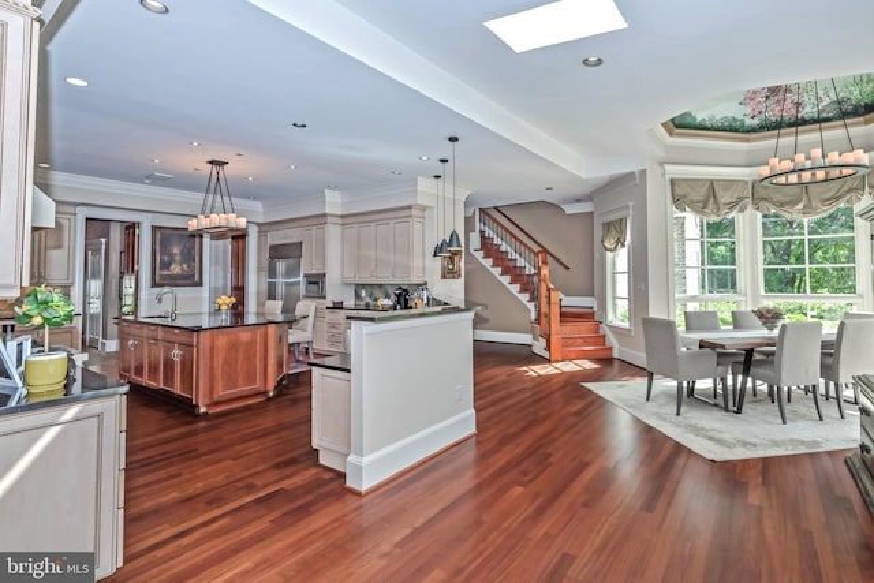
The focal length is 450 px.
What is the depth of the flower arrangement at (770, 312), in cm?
491.8
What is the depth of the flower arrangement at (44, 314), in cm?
190.9
